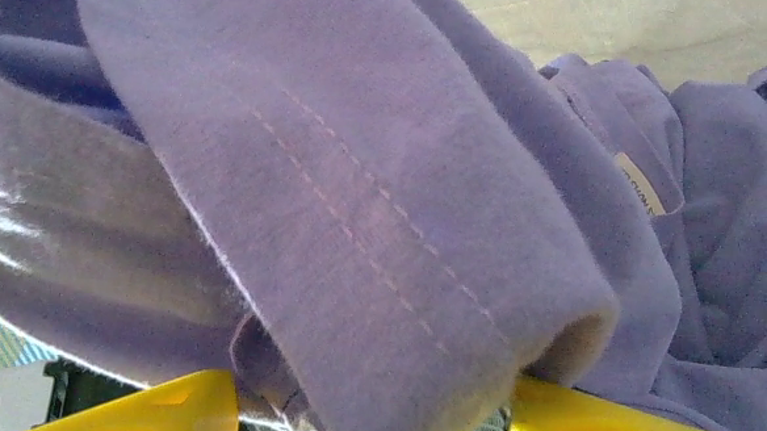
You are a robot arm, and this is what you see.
hand move to the cloth seen at (x=360, y=212): 0.0 in right / 1.6 in up / 0.2 in back
